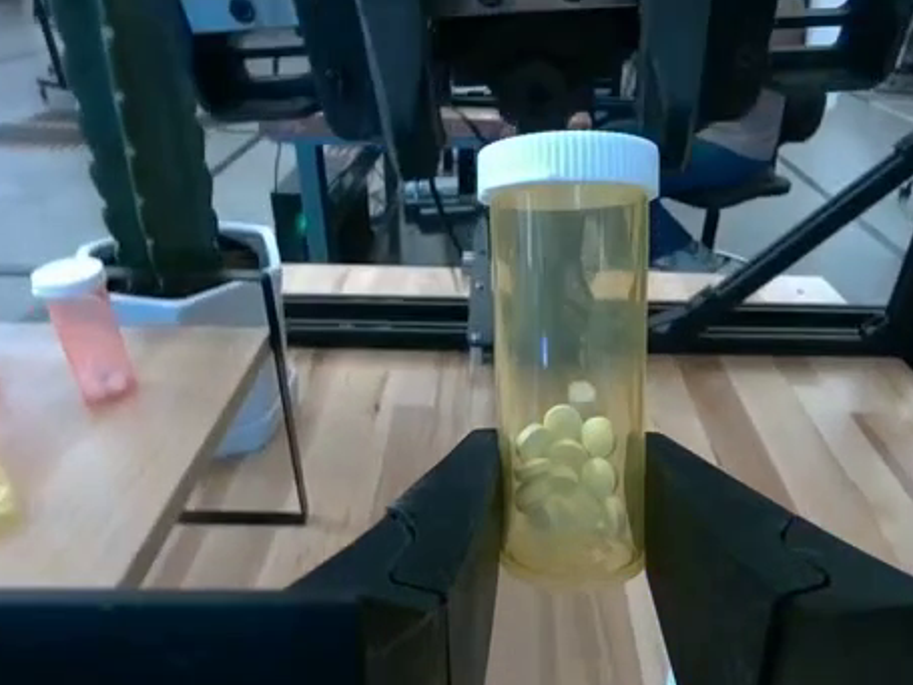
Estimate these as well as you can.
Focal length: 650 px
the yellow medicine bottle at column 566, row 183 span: 0.06 m
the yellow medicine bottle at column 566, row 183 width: 0.02 m
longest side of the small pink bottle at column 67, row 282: 0.06 m
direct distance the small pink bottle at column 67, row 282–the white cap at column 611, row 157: 0.27 m
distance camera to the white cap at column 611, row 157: 0.09 m
